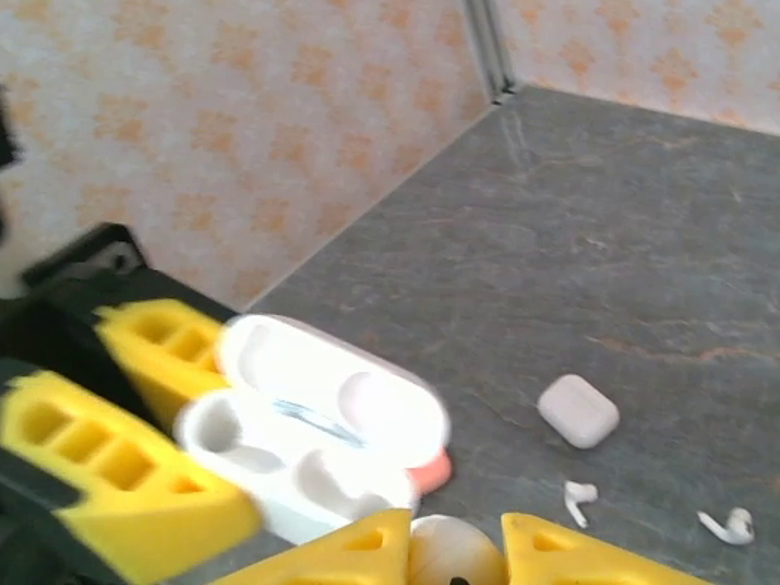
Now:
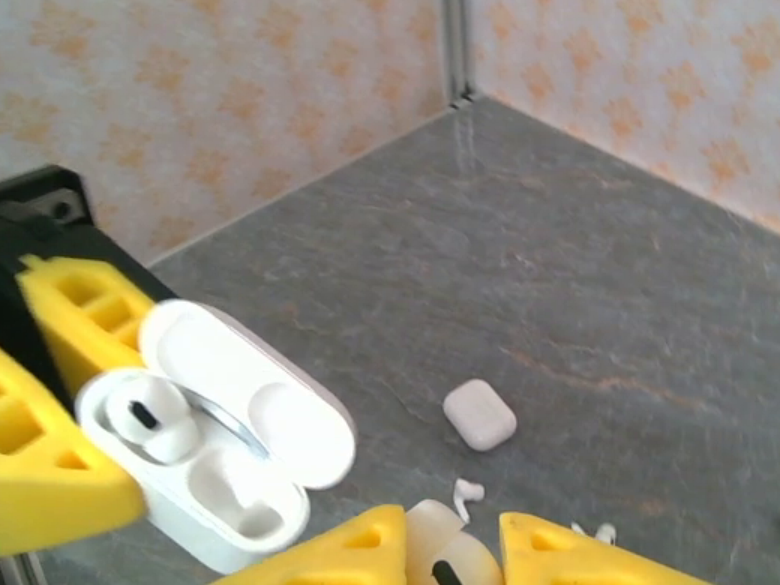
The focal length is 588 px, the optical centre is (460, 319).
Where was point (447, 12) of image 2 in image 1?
[472, 11]
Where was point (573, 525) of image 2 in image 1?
[701, 514]
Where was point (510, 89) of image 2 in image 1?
[550, 71]
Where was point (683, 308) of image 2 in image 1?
out of view
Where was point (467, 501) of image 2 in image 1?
[580, 503]
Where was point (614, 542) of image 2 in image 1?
[750, 526]
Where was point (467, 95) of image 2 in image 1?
[507, 88]
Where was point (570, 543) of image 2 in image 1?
on the gripper
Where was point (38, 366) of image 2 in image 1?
moved
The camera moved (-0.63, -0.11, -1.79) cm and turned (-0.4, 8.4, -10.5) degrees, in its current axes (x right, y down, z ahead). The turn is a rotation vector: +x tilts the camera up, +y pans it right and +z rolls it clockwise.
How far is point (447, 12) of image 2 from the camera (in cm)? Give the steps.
Same point in image 1: (472, 11)
Lens distortion: small
With the camera's turn undone = (472, 11) rotated by (0.4, -8.4, 10.5) degrees = (443, 5)
Parallax in y = 5 - 12 = -7 px, too small to triangulate
Depth ≈ 82.8 cm
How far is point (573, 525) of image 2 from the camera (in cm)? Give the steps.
Same point in image 1: (701, 514)
Lens distortion: small
With the camera's turn undone = (701, 514) rotated by (0.4, -8.4, 10.5) degrees = (569, 532)
Parallax in y = 532 - 525 = 7 px, too small to triangulate
Depth ≈ 41.8 cm
